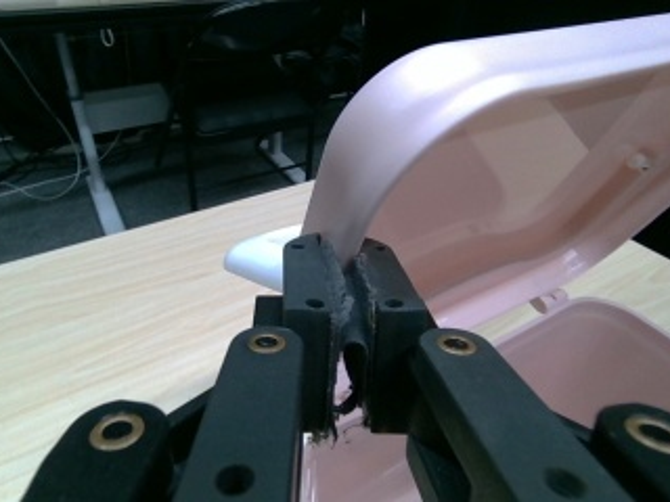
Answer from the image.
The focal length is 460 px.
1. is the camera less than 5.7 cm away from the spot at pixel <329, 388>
no
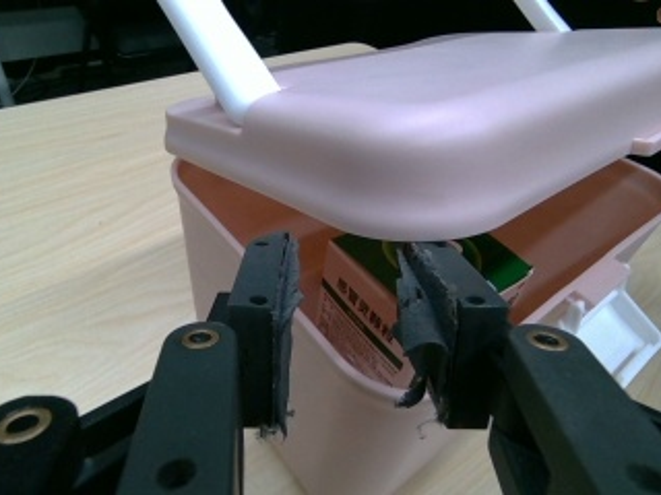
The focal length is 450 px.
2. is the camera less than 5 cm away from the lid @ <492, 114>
no
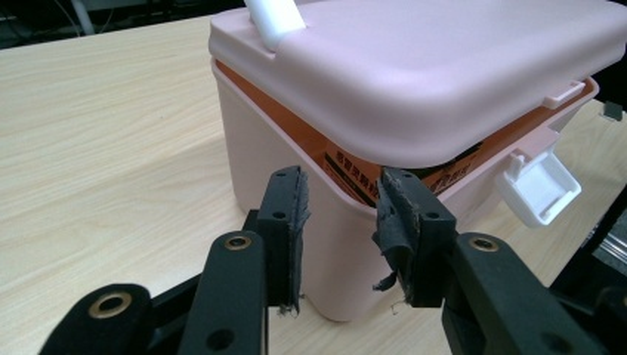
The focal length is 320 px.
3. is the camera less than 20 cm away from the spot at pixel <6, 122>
no
